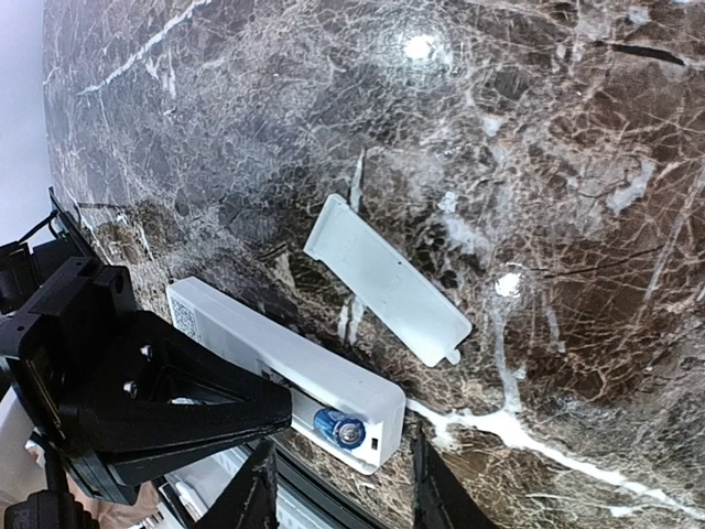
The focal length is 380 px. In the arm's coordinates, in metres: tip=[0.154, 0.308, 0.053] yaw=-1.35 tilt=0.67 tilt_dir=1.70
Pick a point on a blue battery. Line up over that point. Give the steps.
Blue battery: pixel (342, 429)
Spot straight below the gripper: (422, 376)
Error right in the picture ≈ -0.014 m
Error up in the picture ≈ -0.011 m
Picture right, in the arm's axes = (cos(yaw), sin(yaw)) = (cos(-1.35), sin(-1.35)) = (0.219, -0.976)
Picture up, in the arm's axes = (-sin(yaw), cos(yaw)) = (0.976, 0.219)
Move = error right * picture right + error up * picture up = -0.014 * (0.219, -0.976) + (-0.011) * (0.976, 0.219) = (-0.014, 0.011) m
New position = tip + move = (0.154, 0.308) + (-0.014, 0.011) = (0.140, 0.319) m
Distance to move = sqrt((-0.014)^2 + 0.011^2) = 0.018 m
Lined up before the move (within 0.02 m)? 0.018 < 0.02, so yes
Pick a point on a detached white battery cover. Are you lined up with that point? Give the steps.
Detached white battery cover: pixel (410, 305)
Spot straight below the gripper: (422, 376)
Error right in the picture ≈ -0.006 m
Error up in the picture ≈ 0.027 m
Picture right, in the arm's axes = (cos(yaw), sin(yaw)) = (cos(-1.35), sin(-1.35)) = (0.219, -0.976)
Picture up, in the arm's axes = (-sin(yaw), cos(yaw)) = (0.976, 0.219)
Move = error right * picture right + error up * picture up = -0.006 * (0.219, -0.976) + 0.027 * (0.976, 0.219) = (0.025, 0.012) m
New position = tip + move = (0.154, 0.308) + (0.025, 0.012) = (0.179, 0.320) m
Distance to move = sqrt(0.025^2 + 0.012^2) = 0.028 m
Lined up (within 0.02 m)? 0.028 >= 0.02, so no
